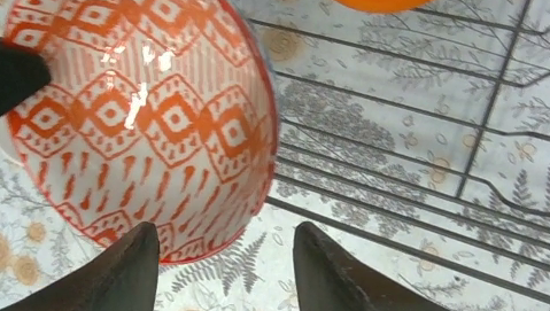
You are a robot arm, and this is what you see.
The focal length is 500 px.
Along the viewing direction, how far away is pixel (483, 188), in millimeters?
It's about 335 millimeters away.

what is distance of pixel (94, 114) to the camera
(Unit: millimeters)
Close to 211 millimeters.

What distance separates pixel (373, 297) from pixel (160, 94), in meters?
About 0.149 meters, straight-line.

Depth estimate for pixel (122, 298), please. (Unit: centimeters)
Maybe 9.7 centimeters.

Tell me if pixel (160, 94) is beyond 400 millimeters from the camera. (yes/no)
no

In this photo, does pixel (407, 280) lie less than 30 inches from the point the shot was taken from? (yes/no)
yes

